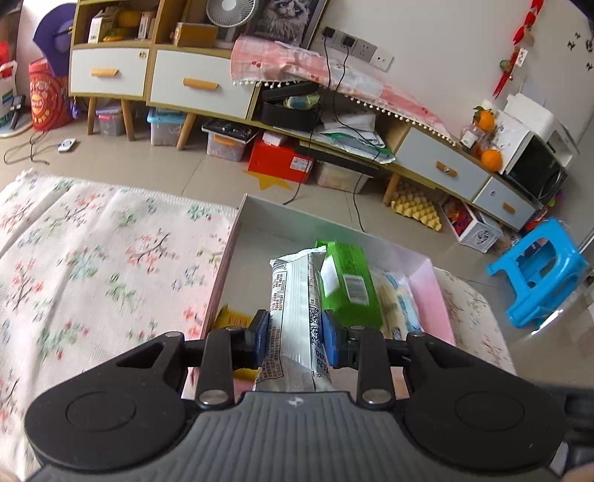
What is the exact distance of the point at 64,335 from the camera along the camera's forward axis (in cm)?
16.2

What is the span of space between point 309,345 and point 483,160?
3.951 ft

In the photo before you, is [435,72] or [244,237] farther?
[435,72]

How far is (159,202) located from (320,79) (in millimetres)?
702

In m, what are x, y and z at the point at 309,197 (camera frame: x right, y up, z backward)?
(0.054, 0.200, -0.988)

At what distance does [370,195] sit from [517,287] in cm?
81.7

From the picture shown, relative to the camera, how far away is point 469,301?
379mm

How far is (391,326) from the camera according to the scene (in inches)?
11.04

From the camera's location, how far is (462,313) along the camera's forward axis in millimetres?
357

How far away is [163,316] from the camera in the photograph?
21.4 cm

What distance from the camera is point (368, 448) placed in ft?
0.141

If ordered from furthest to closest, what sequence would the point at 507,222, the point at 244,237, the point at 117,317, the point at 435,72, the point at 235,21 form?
the point at 507,222, the point at 435,72, the point at 235,21, the point at 244,237, the point at 117,317

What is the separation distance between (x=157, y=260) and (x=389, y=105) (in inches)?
34.64

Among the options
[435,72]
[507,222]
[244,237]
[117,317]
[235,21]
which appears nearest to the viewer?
[117,317]

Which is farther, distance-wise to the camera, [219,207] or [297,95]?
[297,95]

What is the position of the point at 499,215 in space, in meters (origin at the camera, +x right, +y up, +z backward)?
(1.025, 0.184, -1.098)

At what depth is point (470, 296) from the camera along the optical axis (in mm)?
392

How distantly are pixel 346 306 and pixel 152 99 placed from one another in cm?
94.3

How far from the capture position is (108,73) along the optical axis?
639 millimetres

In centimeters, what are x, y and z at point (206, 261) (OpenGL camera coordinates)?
(-8.8, -0.9, -26.8)

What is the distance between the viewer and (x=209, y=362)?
0.247 ft

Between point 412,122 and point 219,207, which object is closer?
point 219,207

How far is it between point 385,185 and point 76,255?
3.979ft
